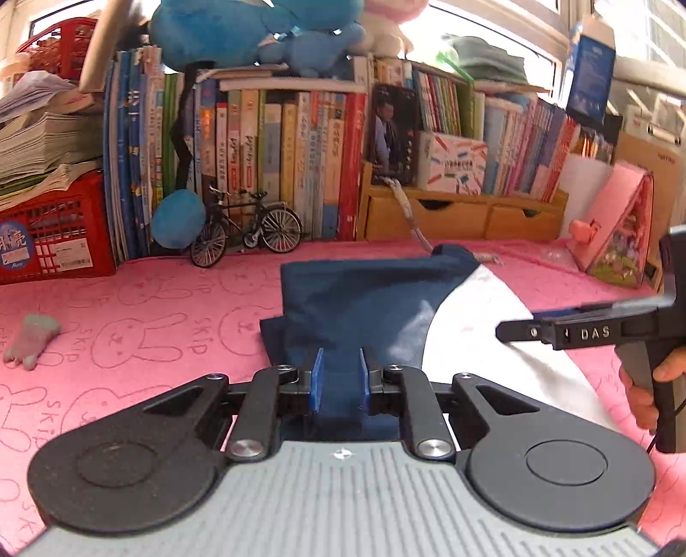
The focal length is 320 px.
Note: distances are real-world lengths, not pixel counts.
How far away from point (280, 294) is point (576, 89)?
753 mm

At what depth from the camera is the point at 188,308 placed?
1.023 feet

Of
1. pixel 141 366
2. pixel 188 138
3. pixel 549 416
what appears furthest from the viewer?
pixel 188 138

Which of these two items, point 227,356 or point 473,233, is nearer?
point 227,356

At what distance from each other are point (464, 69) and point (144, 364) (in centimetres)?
66.9

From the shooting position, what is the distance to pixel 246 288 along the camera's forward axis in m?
0.357

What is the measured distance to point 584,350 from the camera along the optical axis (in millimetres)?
301

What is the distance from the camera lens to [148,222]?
36.3 centimetres

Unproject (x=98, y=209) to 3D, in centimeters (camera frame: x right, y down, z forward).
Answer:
(-30.8, -8.6, 31.2)

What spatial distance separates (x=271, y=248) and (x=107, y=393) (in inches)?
11.39

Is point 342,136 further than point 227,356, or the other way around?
point 342,136

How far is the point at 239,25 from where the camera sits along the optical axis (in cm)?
30.1

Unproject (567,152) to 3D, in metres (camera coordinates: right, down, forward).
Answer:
(0.514, -0.285, 0.557)

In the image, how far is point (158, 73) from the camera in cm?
28.5

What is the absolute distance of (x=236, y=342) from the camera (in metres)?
0.278

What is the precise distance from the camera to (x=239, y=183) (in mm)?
425

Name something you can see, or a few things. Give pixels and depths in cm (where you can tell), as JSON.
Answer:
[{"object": "model bicycle", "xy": [247, 232], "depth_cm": 43.0}, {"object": "red basket", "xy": [52, 232]}, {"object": "pink rabbit-print towel", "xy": [150, 334], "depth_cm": 26.8}]

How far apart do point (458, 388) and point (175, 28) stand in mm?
455
